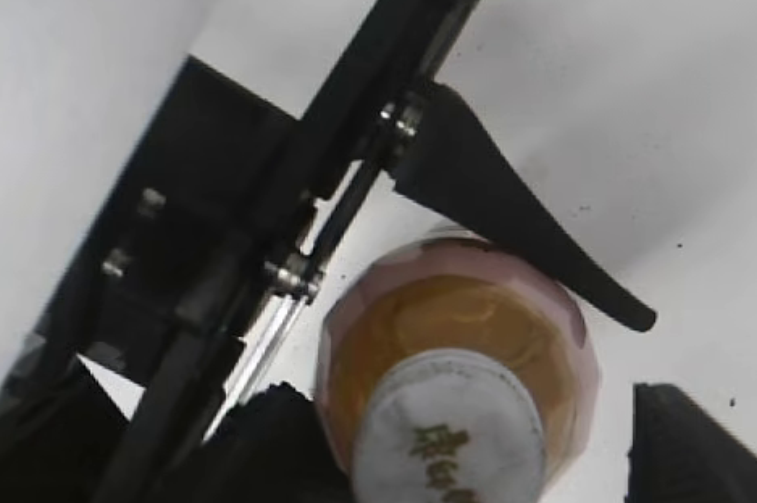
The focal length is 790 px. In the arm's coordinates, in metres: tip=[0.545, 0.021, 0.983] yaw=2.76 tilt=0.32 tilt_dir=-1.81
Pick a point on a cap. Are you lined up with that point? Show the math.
Cap: at (447, 461)
Going straight down, the gripper lands at: (467, 446)
Gap right in the image ≈ -0.002 m
Gap up in the image ≈ 0.002 m
Image right, in the arm's axes = (cos(yaw), sin(yaw)) = (cos(2.76), sin(2.76)) = (-0.928, 0.372)
Image up, in the arm's axes = (-sin(yaw), cos(yaw)) = (-0.372, -0.928)
Move = gap right × image right + gap up × image up = -0.002 × (-0.928, 0.372) + 0.002 × (-0.372, -0.928) = (0.001, -0.003) m
New position = tip + move = (0.545, 0.021) + (0.001, -0.003) = (0.546, 0.018) m
Length of the move = √(0.001² + (-0.003)²) = 0.003 m
Lined up (within 0.02 m)? 0.003 < 0.02, so yes
